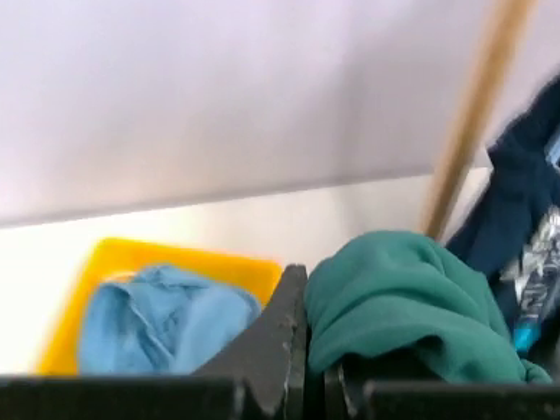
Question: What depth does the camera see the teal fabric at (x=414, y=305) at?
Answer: Approximately 0.100m

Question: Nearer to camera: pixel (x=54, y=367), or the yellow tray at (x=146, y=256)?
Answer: Pixel (x=54, y=367)

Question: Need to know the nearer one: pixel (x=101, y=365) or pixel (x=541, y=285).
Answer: Pixel (x=541, y=285)

